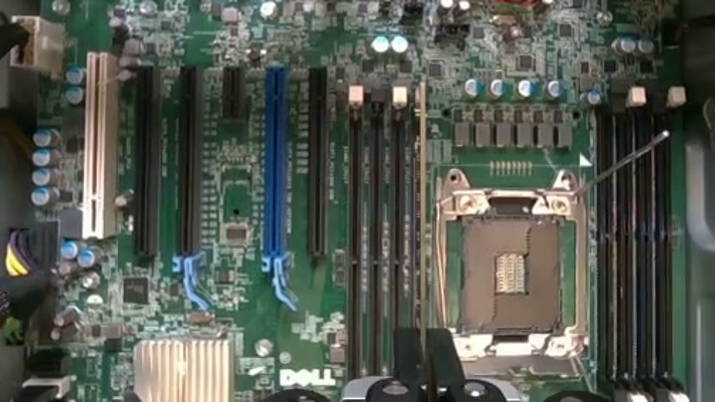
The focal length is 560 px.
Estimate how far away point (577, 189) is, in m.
0.28
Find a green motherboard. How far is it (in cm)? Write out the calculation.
Location: (368, 125)
Edges: (39, 217), (682, 168)
Apparent span = √((682 - 39)² + (217 - 168)²) = 645 px
Physical span ≈ 32.2 cm
Distance = focal length × physical span / apparent span = 560 × 32.2 / 645 = 28.0 cm
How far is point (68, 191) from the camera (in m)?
0.27
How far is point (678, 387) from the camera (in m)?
0.27
